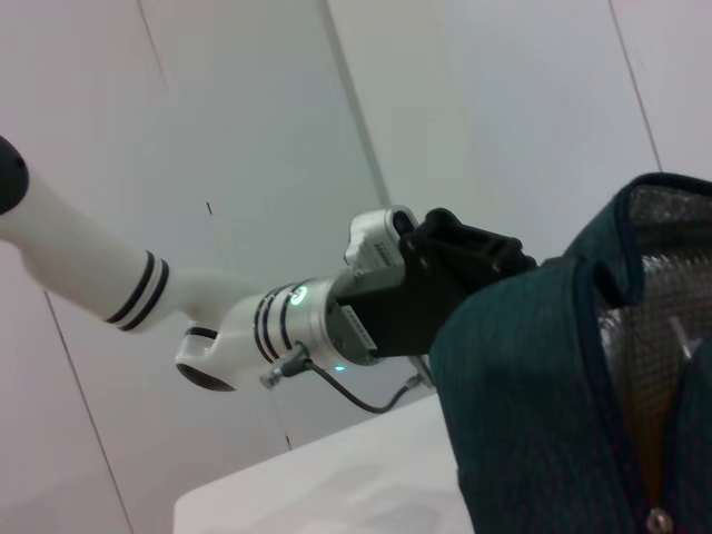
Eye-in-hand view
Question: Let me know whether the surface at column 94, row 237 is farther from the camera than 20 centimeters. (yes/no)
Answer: Yes

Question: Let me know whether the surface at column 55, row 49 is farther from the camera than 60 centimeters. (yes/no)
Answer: Yes

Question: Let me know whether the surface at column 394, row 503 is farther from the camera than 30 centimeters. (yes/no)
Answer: Yes

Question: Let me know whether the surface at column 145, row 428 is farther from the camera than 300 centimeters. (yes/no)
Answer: No

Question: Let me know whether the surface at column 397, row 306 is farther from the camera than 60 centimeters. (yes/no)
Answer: No

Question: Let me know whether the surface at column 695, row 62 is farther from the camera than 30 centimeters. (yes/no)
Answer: Yes

